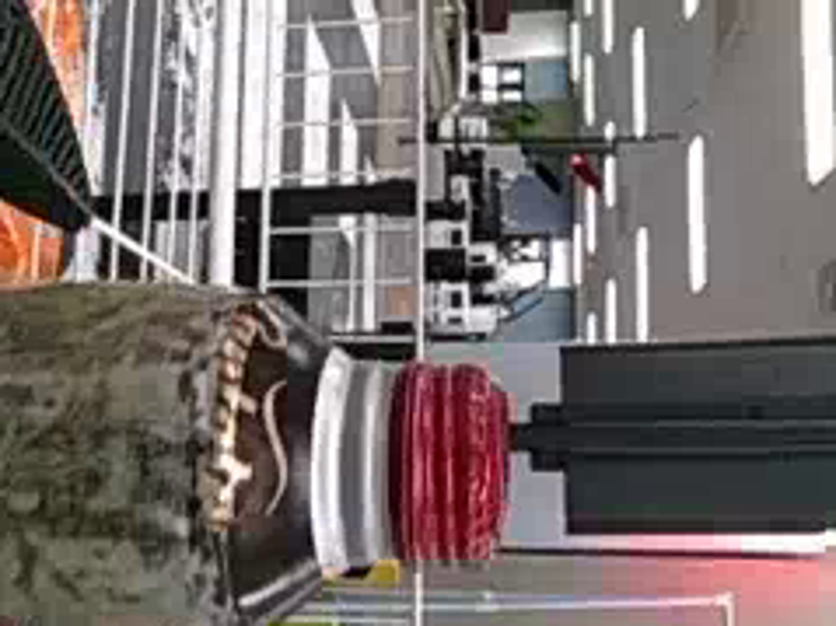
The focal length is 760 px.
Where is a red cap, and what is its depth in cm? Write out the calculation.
Position in the image: (449, 403)
Opposite edges: (451, 368), (451, 561)
Size in the image = 561 - 368 = 193 px
Real size ≈ 3.3 cm
Depth = focal length × real size / size in the image = 760 × 3.3 / 193 = 13.0 cm
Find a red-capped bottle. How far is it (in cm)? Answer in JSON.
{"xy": [75, 463], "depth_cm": 11.4}
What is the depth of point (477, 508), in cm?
12.6
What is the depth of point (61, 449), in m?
0.115
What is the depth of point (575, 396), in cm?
130.1
